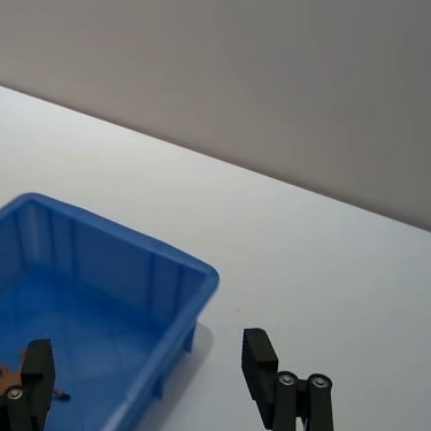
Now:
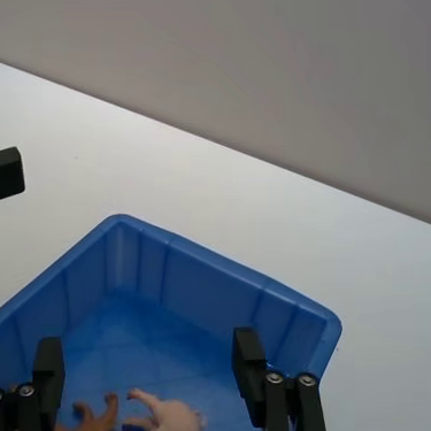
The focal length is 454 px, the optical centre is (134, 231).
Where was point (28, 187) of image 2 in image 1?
out of view
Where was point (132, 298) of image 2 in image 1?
[49, 272]
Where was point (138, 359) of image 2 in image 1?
[49, 324]
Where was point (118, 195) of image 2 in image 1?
[48, 184]
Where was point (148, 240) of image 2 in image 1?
[56, 215]
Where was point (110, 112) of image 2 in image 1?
[48, 110]
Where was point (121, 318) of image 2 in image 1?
[37, 290]
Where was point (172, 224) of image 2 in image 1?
[96, 208]
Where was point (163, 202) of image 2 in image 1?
[90, 189]
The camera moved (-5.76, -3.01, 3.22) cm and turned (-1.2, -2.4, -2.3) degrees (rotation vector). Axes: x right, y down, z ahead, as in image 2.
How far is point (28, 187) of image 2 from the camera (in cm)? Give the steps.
In image 1: out of view, so can't triangulate
Depth ≈ 49.0 cm
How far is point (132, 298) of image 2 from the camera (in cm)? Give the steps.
In image 1: (49, 272)
Lens distortion: small
Corrected for the turn = (49, 272) rotated by (1.2, 2.4, 2.3) degrees = (67, 259)
Shift in x = 67 − 132 = -65 px
Pixels from centre = 67 − 134 = -67 px
Depth = (focal length × move right − pixels from centre × move ahead) / shift = (454 × (-5.76) − (-67) × 3.22) / (-65) = (-2615.04 − (-215.74)) / (-65) = -2399.3 / (-65) = 36.9 cm
